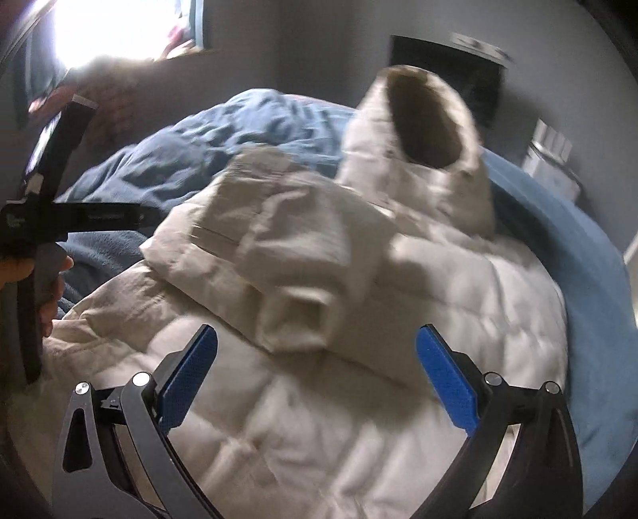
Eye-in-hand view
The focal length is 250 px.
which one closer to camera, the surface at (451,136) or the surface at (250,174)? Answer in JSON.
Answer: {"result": "surface at (250,174)"}
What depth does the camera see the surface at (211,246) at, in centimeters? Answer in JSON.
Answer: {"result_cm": 17.7}
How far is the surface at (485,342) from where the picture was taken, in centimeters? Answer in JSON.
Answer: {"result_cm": 18.6}
